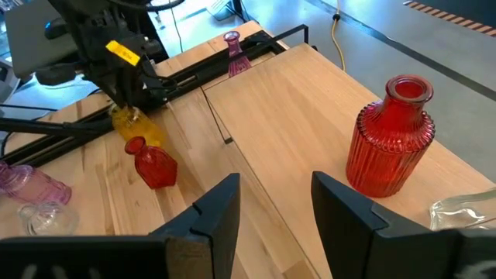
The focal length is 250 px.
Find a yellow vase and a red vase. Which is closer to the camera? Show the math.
Yellow vase: pixel (133, 124), depth: about 47.5 cm
Red vase: pixel (393, 134), depth: about 19.7 cm
Depths: 19.7 < 47.5
Answer: red vase
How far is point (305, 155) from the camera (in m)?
0.31
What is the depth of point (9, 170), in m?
0.43
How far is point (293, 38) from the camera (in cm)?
215.0
